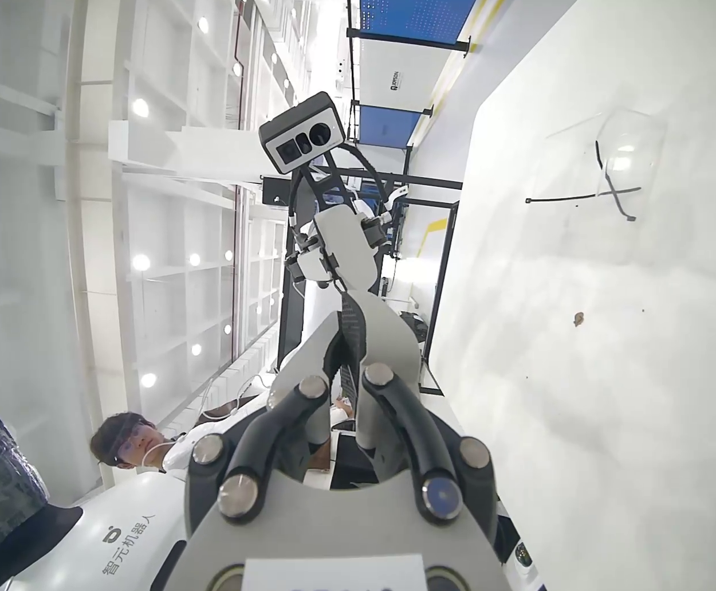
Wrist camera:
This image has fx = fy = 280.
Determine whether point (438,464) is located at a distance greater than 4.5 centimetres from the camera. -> Yes.
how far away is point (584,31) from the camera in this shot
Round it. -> Around 27 centimetres.
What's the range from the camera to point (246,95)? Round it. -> Around 353 centimetres.
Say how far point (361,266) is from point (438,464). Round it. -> Around 14 centimetres.
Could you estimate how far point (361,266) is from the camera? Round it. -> Around 18 centimetres.
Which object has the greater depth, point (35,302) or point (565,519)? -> Point (35,302).
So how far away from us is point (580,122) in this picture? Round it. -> Around 28 centimetres.
